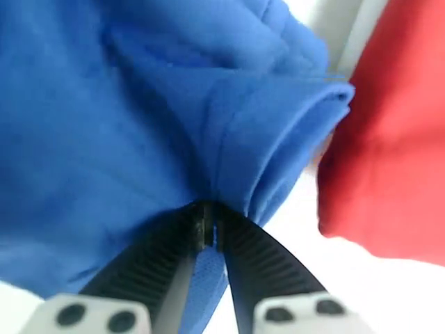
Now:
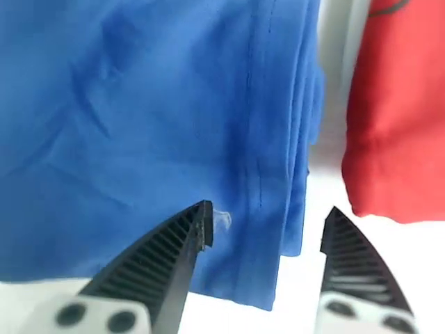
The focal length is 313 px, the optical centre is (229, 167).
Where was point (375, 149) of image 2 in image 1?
[371, 156]
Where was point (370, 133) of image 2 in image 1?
[370, 134]
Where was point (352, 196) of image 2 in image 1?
[322, 209]
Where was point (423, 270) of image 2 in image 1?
[377, 301]
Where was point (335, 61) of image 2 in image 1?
[343, 24]
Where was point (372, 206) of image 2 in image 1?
[346, 228]
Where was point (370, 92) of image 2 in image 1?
[386, 73]
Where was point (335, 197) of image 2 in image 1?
[299, 201]
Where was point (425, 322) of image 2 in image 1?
out of view
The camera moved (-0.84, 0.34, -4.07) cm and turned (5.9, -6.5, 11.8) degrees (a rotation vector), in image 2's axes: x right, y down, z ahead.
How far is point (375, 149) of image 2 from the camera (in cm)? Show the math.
Same point in image 1: (371, 156)
Lens distortion: small
Without the rotation = (371, 156) rotated by (-5.9, 6.5, -11.8) degrees = (413, 154)
Shift in x = 413 − 375 = 38 px
Pixels from centre = 413 − 229 = 184 px
Depth = (focal length × move right − pixels from centre × move ahead) / shift = (313 × (-0.84) − 184 × (-4.07)) / 38 = (-262.92 − (-748.88)) / 38 = 485.96 / 38 = 12.8 cm
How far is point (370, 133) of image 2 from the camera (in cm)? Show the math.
Same point in image 1: (370, 134)
Lens distortion: small
Without the rotation = (370, 134) rotated by (-5.9, 6.5, -11.8) degrees = (406, 132)
Shift in x = 406 − 370 = 36 px
Pixels from centre = 406 − 229 = 177 px
Depth = (focal length × move right − pixels from centre × move ahead) / shift = (313 × (-0.84) − 177 × (-4.07)) / 36 = (-262.92 − (-720.39)) / 36 = 457.47 / 36 = 12.7 cm
